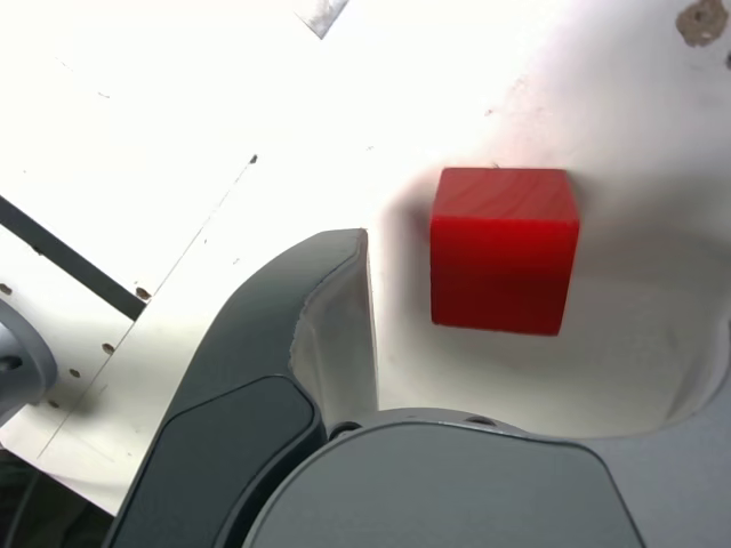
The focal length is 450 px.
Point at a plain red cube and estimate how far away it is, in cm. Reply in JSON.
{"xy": [503, 248], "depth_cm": 12.4}
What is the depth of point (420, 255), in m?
0.181
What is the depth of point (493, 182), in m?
0.141
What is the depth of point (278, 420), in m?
0.068
